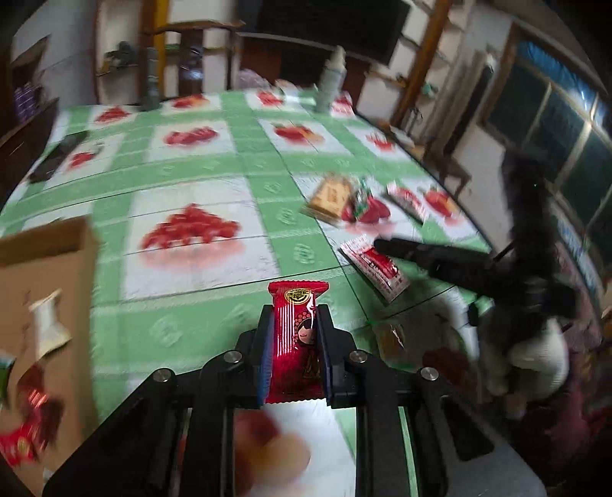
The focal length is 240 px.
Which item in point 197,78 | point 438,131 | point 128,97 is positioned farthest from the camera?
point 438,131

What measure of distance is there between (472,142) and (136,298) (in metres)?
3.167

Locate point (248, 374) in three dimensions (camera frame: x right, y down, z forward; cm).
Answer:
(-1.6, 4.4, 7.5)

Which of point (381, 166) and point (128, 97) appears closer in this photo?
point (381, 166)

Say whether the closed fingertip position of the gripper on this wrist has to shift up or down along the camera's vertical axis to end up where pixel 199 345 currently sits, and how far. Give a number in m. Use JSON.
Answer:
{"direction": "down", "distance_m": 0.031}

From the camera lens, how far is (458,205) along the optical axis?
35.6cm

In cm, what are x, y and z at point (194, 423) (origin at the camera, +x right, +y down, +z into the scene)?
(-2.7, 4.7, 4.7)

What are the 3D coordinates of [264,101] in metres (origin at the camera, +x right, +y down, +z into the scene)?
(-0.072, -0.357, 0.481)

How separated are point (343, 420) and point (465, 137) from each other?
3115mm

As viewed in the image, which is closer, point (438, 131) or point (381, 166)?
point (381, 166)

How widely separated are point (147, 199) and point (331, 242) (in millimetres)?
204

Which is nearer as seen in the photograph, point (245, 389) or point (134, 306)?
point (245, 389)

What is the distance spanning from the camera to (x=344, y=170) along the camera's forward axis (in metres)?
0.333

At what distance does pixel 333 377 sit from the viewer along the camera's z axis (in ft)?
0.242

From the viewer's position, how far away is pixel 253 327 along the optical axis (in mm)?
164

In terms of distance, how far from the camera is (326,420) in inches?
5.10

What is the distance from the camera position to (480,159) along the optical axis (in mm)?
1973

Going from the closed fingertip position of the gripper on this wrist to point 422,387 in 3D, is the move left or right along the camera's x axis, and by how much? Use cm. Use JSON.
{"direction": "right", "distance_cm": 4.2}

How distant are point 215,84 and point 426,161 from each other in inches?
59.94

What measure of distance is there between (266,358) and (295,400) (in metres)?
0.031

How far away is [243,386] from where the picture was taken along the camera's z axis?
2.72 inches

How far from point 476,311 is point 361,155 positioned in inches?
13.15

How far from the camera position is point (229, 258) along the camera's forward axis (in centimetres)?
19.6

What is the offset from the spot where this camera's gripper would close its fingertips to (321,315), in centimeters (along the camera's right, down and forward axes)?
(1.3, -0.3, -1.8)

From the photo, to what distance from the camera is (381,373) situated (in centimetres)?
7.0

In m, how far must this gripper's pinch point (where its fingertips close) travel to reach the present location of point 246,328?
0.052

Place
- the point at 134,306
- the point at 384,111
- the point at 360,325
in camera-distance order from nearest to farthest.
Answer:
the point at 134,306
the point at 360,325
the point at 384,111
